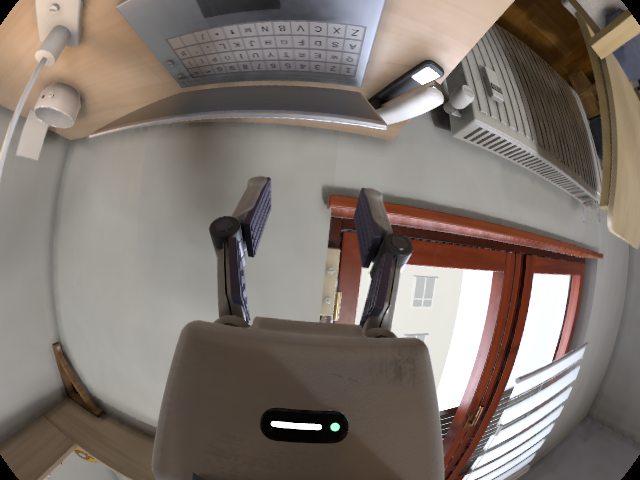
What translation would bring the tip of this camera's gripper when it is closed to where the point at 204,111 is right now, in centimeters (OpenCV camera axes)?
(-8.7, -8.3, 1.3)

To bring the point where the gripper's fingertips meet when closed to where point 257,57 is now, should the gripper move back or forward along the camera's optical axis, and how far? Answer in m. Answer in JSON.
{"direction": "forward", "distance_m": 0.098}

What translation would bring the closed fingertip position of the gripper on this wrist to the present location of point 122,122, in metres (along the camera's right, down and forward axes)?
(-0.197, -0.101, 0.018)

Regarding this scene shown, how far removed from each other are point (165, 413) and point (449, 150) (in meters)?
0.648

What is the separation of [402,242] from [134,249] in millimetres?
575

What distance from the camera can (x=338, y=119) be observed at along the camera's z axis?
0.478ft

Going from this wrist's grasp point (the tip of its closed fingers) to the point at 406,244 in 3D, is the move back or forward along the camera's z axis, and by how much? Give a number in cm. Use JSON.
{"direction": "back", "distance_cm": 3.2}

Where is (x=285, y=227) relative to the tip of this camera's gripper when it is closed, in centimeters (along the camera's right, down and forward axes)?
(-6.5, -0.7, 32.3)

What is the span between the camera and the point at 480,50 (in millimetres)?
366

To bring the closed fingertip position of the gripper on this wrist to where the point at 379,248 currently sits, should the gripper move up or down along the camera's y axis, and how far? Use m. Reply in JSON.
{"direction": "down", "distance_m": 0.022}

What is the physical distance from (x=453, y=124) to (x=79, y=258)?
104.6 centimetres

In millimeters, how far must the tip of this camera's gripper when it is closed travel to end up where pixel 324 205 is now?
335

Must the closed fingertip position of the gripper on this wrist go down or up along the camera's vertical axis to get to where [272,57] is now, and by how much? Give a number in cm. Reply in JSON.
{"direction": "up", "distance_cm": 22.2}

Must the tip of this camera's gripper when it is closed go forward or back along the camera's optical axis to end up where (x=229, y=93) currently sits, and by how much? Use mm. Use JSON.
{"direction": "forward", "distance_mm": 87}

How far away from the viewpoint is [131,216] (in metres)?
0.426

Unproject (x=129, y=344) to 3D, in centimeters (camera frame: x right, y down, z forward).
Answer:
(-49.4, 27.1, 41.5)

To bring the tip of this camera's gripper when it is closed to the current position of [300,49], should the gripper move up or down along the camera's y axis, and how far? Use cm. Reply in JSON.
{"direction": "up", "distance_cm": 21.8}

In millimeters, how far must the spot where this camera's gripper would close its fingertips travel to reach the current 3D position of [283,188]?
343

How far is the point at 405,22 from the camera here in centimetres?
16.2

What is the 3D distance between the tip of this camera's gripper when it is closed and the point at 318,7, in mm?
219
